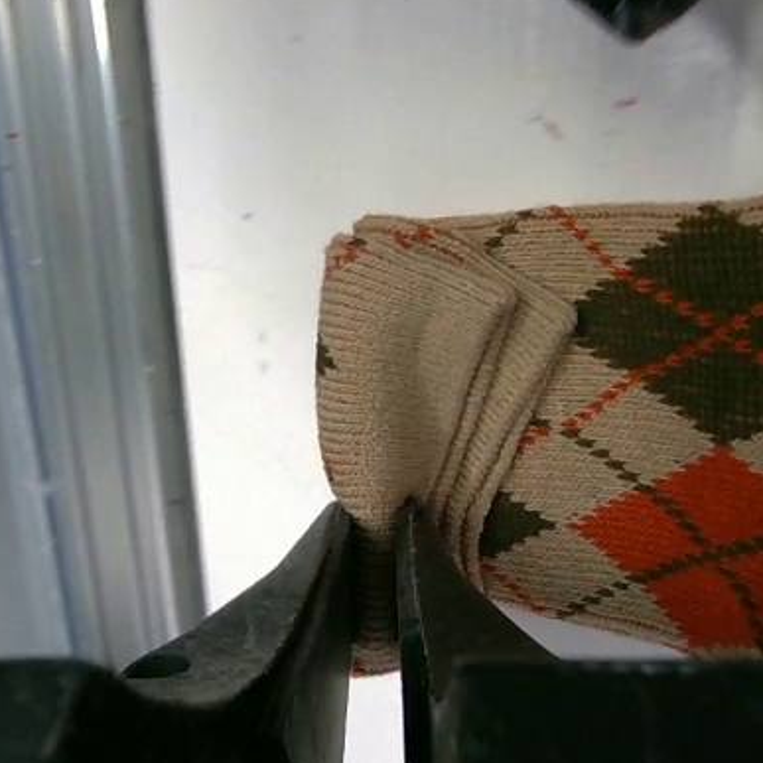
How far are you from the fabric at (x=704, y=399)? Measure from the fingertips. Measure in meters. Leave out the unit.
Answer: 0.06
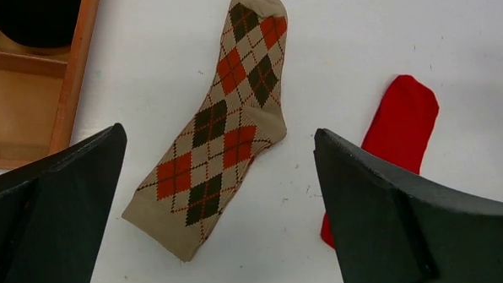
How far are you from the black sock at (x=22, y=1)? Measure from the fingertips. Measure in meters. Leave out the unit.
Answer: 0.24
